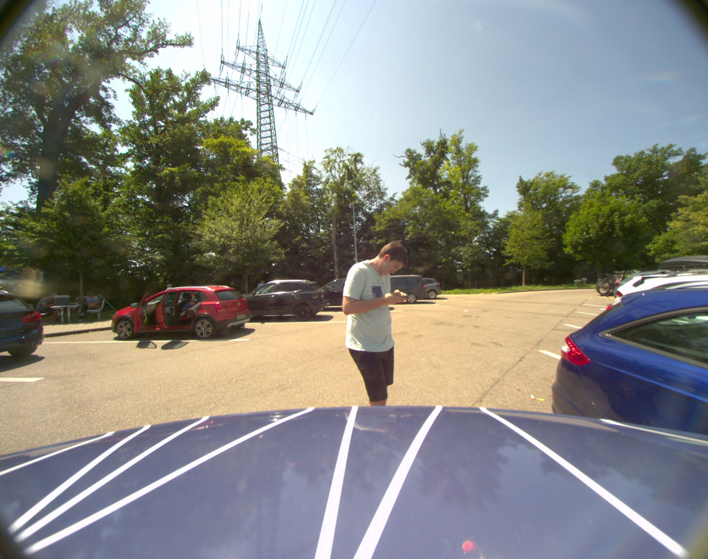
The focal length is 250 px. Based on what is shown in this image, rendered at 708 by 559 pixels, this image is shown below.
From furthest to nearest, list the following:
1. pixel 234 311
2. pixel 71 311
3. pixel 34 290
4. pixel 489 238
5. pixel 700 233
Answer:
pixel 489 238, pixel 34 290, pixel 700 233, pixel 71 311, pixel 234 311

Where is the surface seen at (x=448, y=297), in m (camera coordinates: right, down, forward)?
(7.05, 1.18, 18.83)

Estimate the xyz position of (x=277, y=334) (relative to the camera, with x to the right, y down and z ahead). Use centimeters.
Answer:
(-249, 166, 791)

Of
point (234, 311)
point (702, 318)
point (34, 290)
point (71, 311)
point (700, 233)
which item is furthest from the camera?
point (34, 290)

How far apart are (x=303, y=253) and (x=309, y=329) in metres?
15.2

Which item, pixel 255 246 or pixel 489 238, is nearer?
pixel 255 246

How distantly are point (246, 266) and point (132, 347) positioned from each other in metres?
9.32

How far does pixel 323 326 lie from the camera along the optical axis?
29.6 feet

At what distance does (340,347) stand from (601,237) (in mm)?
32735

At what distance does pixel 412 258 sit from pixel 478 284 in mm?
10785

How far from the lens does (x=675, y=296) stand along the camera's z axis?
126 inches

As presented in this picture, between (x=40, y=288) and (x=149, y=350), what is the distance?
17.3m

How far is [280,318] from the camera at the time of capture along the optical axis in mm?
9574

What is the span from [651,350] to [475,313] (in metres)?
10.4

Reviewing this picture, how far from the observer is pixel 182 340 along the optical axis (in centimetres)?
751

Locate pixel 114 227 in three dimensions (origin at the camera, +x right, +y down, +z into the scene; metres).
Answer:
(-12.26, -2.78, 12.66)

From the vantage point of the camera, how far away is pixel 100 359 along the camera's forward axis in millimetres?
5790

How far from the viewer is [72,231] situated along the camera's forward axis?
11441 mm

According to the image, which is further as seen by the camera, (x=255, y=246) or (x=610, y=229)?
(x=610, y=229)

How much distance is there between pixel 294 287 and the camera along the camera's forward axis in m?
9.68

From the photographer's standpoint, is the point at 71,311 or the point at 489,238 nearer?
the point at 71,311

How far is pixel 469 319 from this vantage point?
9404 mm

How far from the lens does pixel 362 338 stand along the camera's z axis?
76.5 inches
